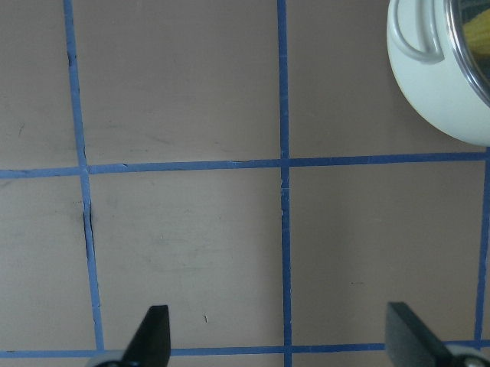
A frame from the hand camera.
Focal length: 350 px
how far from the corn are the gripper tips right now
Use cm. Answer: approx. 32 cm
